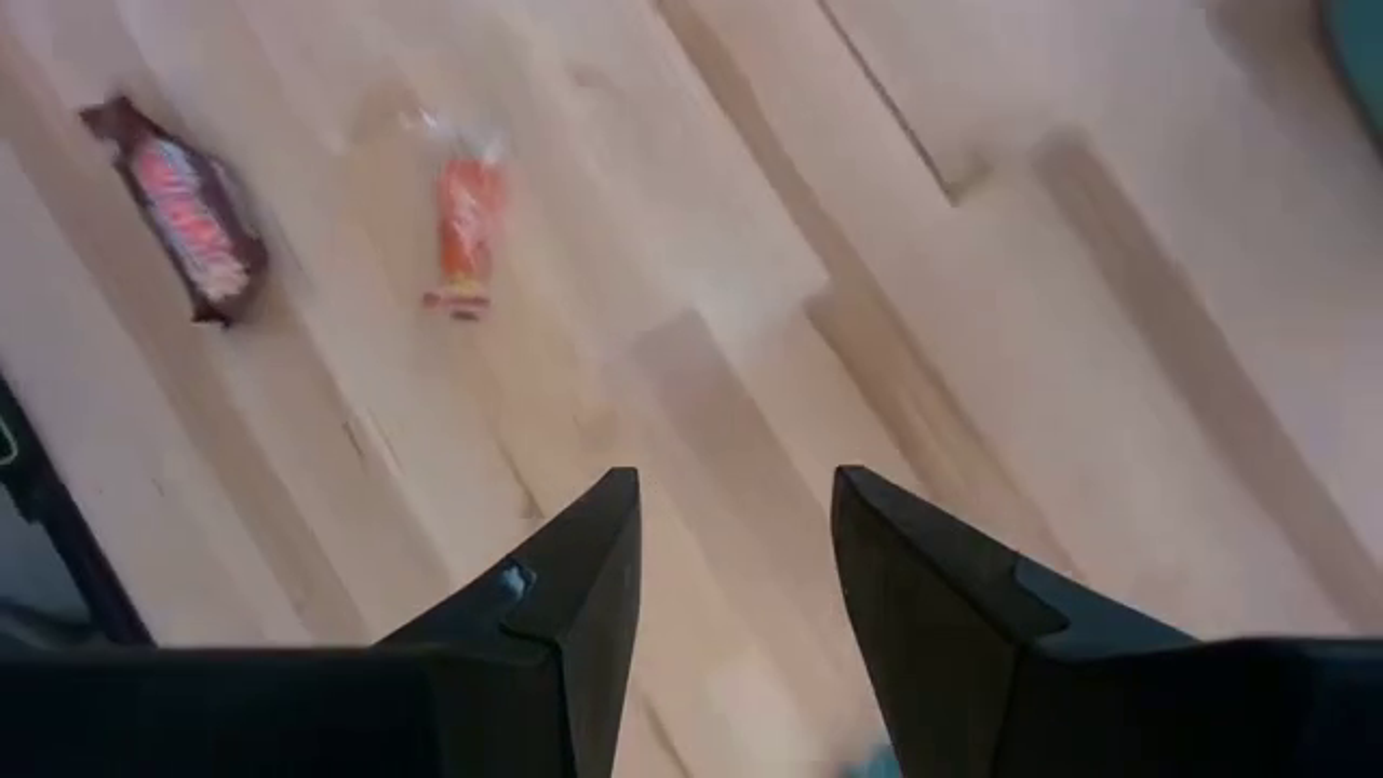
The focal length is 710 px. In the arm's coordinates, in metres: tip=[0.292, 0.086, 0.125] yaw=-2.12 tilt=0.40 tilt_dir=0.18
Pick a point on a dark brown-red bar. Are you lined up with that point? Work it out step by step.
Dark brown-red bar: at (184, 217)
Where the gripper would land: (827, 418)
Error right in the image ≈ -0.227 m
Error up in the image ≈ 0.070 m
Image right, in the arm's axes = (cos(yaw), sin(yaw)) = (cos(-2.12), sin(-2.12)) = (-0.522, -0.853)
Image up, in the arm's axes = (-sin(yaw), cos(yaw)) = (0.853, -0.522)
Move = error right × image right + error up × image up = -0.227 × (-0.522, -0.853) + 0.070 × (0.853, -0.522) = (0.178, 0.157) m
Target = tip + move = (0.292, 0.086) + (0.178, 0.157) = (0.470, 0.243) m
Distance to move = √(0.178² + 0.157²) = 0.237 m
Lined up (within 0.02 m)? 0.237 ≥ 0.02, so no
